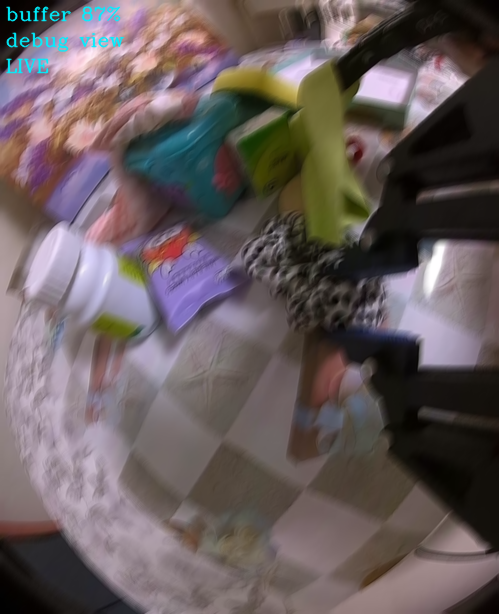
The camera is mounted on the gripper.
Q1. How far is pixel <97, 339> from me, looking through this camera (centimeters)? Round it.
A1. 19 cm

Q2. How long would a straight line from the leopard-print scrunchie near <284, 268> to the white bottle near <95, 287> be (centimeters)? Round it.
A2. 11 cm

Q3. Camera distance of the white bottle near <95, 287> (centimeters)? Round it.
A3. 11 cm

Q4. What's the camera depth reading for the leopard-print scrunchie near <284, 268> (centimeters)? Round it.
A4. 13 cm

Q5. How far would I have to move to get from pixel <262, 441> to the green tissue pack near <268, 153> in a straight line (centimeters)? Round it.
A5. 19 cm

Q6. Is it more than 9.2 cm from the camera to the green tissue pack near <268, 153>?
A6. yes

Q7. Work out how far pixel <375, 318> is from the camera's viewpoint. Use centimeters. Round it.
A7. 11 cm

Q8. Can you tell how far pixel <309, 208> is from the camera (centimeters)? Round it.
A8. 12 cm

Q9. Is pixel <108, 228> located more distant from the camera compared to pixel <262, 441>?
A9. yes

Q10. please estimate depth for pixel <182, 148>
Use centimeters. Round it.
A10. 11 cm

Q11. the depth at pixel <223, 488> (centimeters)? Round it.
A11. 12 cm

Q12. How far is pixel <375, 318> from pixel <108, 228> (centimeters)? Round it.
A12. 28 cm

